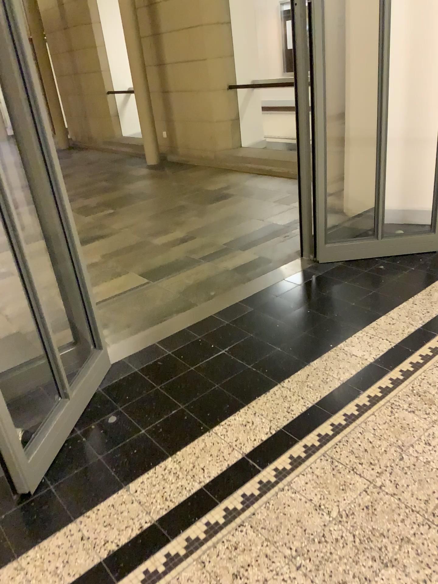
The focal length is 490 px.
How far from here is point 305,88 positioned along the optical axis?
2930 millimetres

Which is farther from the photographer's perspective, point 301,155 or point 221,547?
point 301,155

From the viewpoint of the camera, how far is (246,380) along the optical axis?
7.44ft

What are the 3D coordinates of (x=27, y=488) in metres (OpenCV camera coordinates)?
(-0.70, 0.74, 1.78)

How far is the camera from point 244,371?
7.65 ft

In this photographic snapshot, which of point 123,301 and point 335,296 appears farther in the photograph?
point 123,301

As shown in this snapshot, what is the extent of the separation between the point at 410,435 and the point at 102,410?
1281 millimetres

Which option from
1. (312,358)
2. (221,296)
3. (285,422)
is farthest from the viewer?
(221,296)

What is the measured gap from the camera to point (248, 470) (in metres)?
1.78

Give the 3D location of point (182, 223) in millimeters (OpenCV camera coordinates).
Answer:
(-328, -574, 4496)

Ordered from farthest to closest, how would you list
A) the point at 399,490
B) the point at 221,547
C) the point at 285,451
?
the point at 285,451 > the point at 399,490 > the point at 221,547

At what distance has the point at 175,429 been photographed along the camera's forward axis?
6.64ft

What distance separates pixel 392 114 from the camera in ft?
11.6

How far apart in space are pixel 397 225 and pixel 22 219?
2.76m

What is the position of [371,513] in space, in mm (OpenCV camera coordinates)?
(491, 727, 1553)

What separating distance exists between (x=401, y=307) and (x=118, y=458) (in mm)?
1674

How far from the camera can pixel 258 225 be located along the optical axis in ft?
13.8

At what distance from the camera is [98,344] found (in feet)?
7.99

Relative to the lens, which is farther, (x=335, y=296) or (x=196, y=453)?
(x=335, y=296)

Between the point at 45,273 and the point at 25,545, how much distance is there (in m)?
0.97

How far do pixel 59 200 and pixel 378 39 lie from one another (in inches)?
77.4

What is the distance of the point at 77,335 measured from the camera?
229 centimetres

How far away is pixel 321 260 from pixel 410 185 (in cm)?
105
